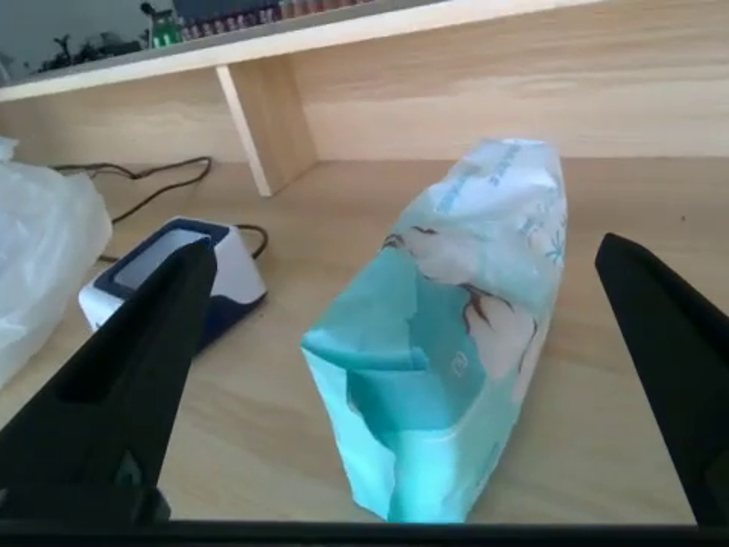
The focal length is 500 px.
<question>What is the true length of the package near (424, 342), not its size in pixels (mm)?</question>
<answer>Approx. 212 mm</answer>
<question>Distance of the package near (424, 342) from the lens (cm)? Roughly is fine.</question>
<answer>Approx. 18 cm</answer>
